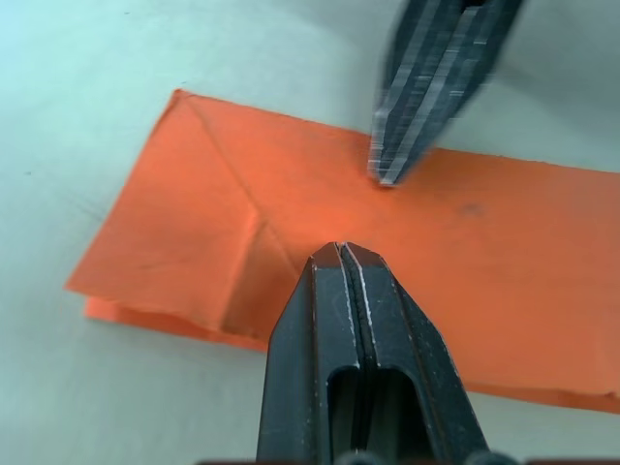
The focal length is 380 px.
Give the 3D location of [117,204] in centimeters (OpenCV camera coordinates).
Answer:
(-5.1, -0.7, 10.0)

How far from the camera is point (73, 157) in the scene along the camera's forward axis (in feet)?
0.361

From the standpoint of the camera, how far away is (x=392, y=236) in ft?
0.352

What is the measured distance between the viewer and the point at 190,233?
0.319 ft

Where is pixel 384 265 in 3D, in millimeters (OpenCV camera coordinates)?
(15, 7, 76)

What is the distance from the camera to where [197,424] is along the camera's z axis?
0.084 meters

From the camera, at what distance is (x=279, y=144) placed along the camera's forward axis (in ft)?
0.378

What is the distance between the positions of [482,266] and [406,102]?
4.9cm

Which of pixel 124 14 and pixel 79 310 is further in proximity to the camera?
pixel 124 14

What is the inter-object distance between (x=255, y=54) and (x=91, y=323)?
99 mm

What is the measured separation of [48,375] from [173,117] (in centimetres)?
7.6

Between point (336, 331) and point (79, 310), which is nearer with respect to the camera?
point (336, 331)

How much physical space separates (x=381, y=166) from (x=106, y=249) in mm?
76

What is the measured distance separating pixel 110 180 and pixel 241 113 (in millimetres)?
43

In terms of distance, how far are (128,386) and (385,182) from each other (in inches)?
3.27

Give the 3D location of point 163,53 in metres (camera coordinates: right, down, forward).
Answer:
(-0.051, -0.061, 0.130)

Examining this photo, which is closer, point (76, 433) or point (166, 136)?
point (76, 433)

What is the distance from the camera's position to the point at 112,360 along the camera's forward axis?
8.8cm

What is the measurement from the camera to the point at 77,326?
0.090m

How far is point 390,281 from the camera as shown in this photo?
0.072 m

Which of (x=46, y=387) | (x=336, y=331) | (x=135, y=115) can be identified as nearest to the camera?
(x=336, y=331)

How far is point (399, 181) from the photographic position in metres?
0.108

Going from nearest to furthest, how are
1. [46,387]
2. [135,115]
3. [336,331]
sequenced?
1. [336,331]
2. [46,387]
3. [135,115]
